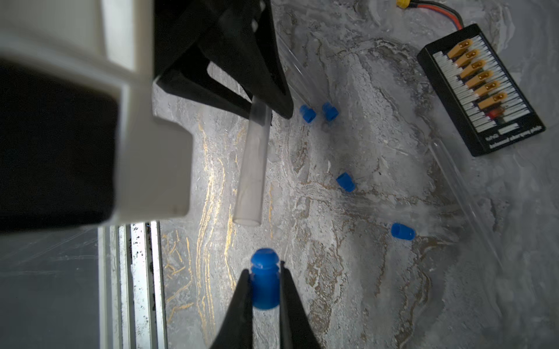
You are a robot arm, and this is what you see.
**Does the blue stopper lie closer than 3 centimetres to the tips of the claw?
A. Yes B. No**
A.

